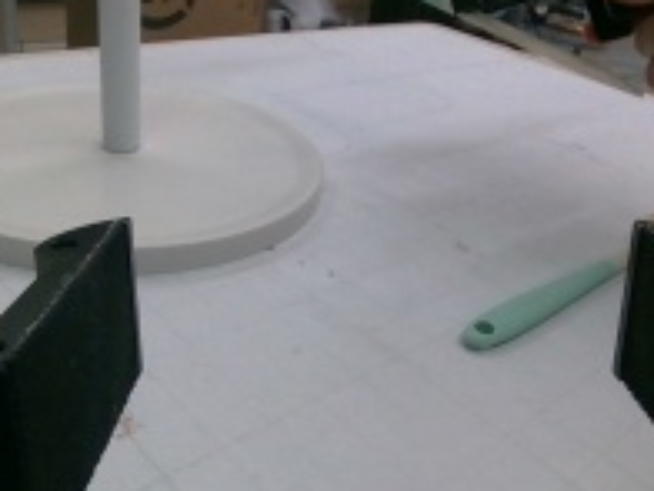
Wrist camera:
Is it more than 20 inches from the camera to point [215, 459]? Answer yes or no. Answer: no
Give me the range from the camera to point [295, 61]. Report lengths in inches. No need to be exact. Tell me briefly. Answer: The range from the camera to point [295, 61] is 23 inches.
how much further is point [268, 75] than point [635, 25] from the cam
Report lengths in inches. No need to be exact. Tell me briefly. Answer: Depth-wise, point [268, 75] exceeds point [635, 25] by 8 inches.
